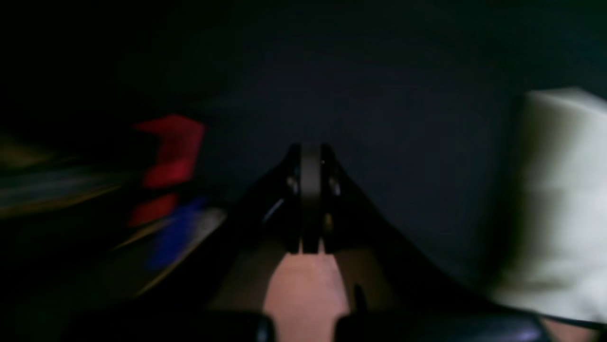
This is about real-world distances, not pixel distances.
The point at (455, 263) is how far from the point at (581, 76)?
Straight line: 7.0 inches.

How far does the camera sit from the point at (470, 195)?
Around 8.3 inches.

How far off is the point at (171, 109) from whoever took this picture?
That's 8.5 inches.

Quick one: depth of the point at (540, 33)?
Depth: 7.7 inches.

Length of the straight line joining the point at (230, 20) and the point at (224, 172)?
approx 4.8 inches

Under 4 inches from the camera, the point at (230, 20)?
nope

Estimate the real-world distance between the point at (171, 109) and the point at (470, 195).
Just about 10.1 inches.

